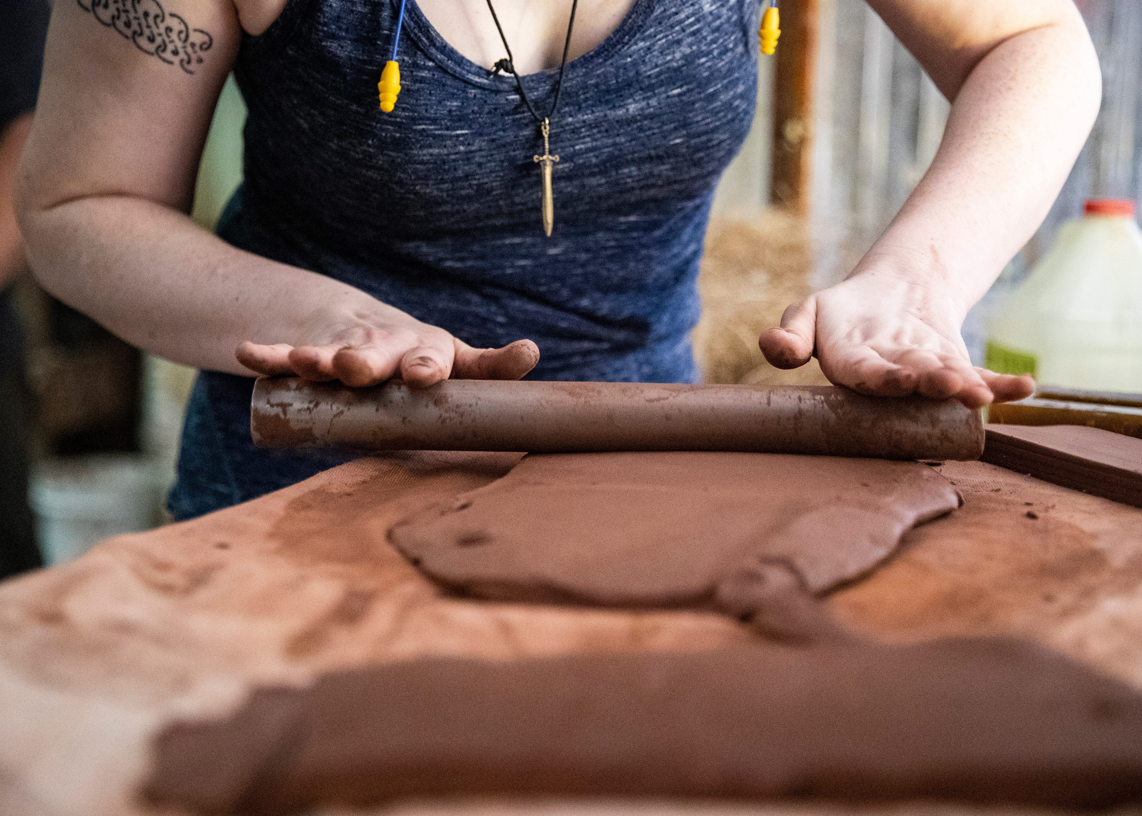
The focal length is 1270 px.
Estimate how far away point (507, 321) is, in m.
0.95
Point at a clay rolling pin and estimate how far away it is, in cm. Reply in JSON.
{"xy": [610, 417], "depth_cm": 74.6}
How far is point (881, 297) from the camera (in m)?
0.81
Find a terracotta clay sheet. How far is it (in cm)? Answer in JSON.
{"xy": [677, 530], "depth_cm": 62.8}
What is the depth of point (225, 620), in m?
0.56
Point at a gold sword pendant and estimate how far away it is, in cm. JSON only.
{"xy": [547, 180], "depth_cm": 88.2}
